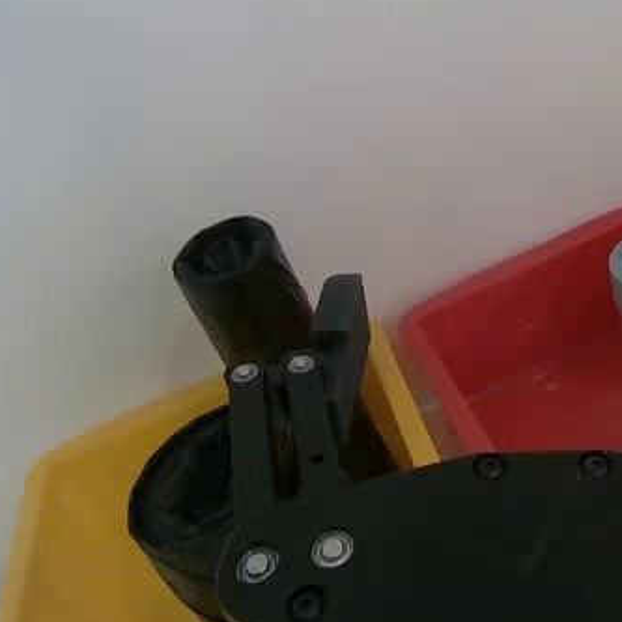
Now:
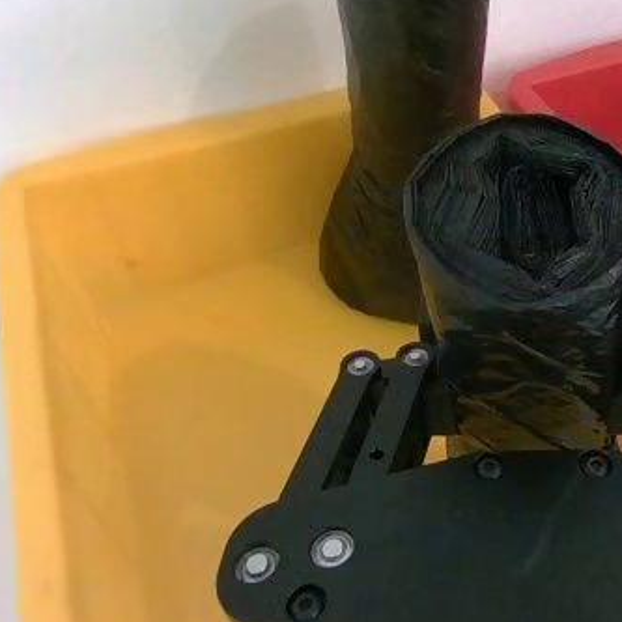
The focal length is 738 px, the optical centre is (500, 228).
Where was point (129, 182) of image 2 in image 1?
[122, 451]
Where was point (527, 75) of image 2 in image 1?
[420, 311]
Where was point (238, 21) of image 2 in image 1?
[177, 323]
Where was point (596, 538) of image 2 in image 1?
on the gripper
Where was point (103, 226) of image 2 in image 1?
[110, 487]
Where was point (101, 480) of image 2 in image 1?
out of view
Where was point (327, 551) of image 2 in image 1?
on the gripper
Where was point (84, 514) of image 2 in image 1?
out of view
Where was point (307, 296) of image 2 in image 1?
hidden
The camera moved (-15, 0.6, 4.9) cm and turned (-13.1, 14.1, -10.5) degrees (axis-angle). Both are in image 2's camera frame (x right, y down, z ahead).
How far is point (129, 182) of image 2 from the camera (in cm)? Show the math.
In image 1: (122, 451)
Lens distortion: small
Without the rotation = (122, 451) rotated by (13.1, -14.1, 10.5) degrees = (-152, 200)
Shift in x = -152 - 129 = -281 px
Pixels from centre = -152 - 500 = -652 px
Depth = (focal length * move right - pixels from centre * move ahead) / shift = (738 * (-15) - (-652) * 4.9) / (-281) = (-11070 - (-3194.8)) / (-281) = -7875.2 / (-281) = 28.0 cm
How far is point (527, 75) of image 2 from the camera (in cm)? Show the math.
In image 1: (420, 311)
Lens distortion: small
Without the rotation = (420, 311) rotated by (13.1, -14.1, 10.5) degrees = (228, 107)
Shift in x = 228 - 527 = -299 px
Pixels from centre = 228 - 500 = -272 px
Depth = (focal length * move right - pixels from centre * move ahead) / shift = (738 * (-15) - (-272) * 4.9) / (-299) = (-11070 - (-1332.8)) / (-299) = -9737.2 / (-299) = 32.6 cm
